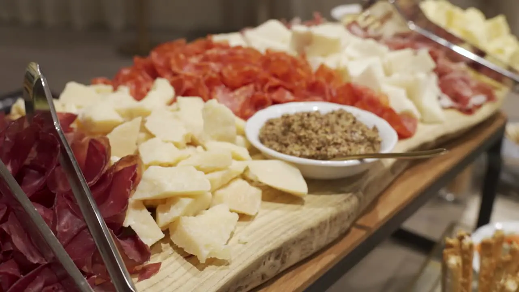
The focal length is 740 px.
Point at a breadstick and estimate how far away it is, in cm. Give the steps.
Location: (486, 265)
Edges: (484, 291), (487, 238)
Span in the image = sqrt((487 - 484)^2 + (291 - 238)^2) = 53 px
Real span ≈ 5.0 cm
Distance from the camera = focal length * real span / span in the image = 740 * 5.0 / 53 = 69.8 cm
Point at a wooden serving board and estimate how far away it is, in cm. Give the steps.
Location: (298, 222)
Edges: (139, 289), (505, 94)
Span in the image = sqrt((505 - 139)^2 + (289 - 94)^2) = 415 px
Real span ≈ 34.9 cm
Distance from the camera = focal length * real span / span in the image = 740 * 34.9 / 415 = 62.2 cm
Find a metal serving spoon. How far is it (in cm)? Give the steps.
Location: (395, 155)
Edges: (329, 159), (448, 151)
Span in the image = sqrt((448 - 329)^2 + (159 - 151)^2) = 119 px
Real span ≈ 10.1 cm
Distance from the camera = focal length * real span / span in the image = 740 * 10.1 / 119 = 62.8 cm
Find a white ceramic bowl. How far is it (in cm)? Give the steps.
Location: (313, 164)
Edges: (245, 129), (393, 147)
Span in the image = sqrt((393 - 245)^2 + (147 - 129)^2) = 149 px
Real span ≈ 14.0 cm
Distance from the camera = focal length * real span / span in the image = 740 * 14.0 / 149 = 69.5 cm
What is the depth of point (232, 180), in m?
0.64
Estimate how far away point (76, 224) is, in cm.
54.3
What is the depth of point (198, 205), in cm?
59.7
